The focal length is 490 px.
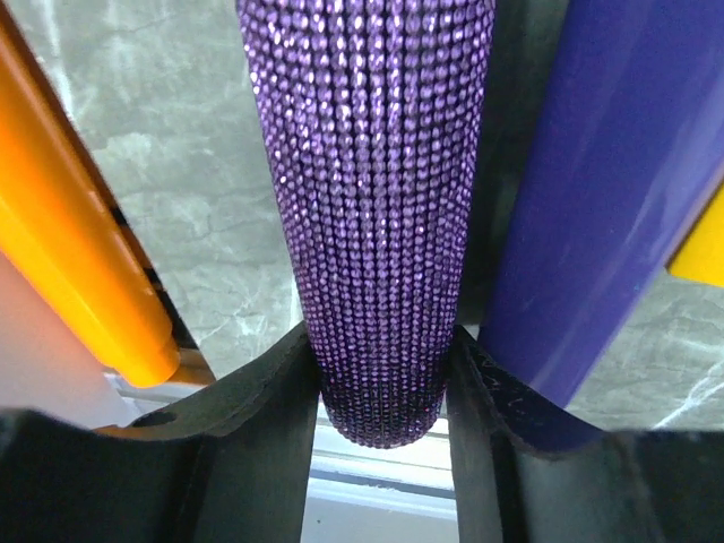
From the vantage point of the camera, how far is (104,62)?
126 mm

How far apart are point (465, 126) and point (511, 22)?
1.14 inches

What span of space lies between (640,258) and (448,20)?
5.4 cm

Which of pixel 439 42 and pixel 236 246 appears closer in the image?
pixel 439 42

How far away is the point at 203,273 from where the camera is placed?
17.1 cm

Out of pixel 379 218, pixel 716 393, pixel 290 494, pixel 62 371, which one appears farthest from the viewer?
pixel 62 371

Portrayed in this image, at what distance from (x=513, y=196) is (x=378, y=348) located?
0.050 metres

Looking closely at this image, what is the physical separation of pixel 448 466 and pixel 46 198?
183 mm

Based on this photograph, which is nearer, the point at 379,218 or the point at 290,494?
the point at 379,218

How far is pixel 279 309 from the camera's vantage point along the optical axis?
0.568ft

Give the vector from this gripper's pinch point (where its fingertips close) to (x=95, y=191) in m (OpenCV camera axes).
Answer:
(-0.092, -0.044, 0.013)

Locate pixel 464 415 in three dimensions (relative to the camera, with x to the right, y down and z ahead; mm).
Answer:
(24, 34, 114)

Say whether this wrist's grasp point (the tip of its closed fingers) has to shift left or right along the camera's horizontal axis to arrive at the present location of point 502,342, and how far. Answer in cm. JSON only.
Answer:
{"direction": "right", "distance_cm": 2.7}

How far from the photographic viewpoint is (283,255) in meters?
0.154

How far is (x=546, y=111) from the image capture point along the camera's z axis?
0.274ft

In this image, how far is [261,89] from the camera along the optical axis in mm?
81

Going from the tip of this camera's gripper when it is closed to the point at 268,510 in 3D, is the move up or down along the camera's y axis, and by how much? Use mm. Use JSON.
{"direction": "down", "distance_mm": 27}

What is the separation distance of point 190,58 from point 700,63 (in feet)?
0.346

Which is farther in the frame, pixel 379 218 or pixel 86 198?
pixel 86 198

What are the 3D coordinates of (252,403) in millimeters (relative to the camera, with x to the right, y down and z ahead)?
(-19, 23, 86)

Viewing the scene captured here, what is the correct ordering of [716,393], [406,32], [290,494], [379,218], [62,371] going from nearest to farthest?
[406,32] < [379,218] < [290,494] < [716,393] < [62,371]

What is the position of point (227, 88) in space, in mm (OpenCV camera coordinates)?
(-32, -44, 121)

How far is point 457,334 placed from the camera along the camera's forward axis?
129 mm

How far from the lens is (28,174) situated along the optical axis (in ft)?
0.486

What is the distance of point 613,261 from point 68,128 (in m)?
0.151

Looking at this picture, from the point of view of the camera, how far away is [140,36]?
0.119 meters

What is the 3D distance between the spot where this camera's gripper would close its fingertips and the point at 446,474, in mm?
109
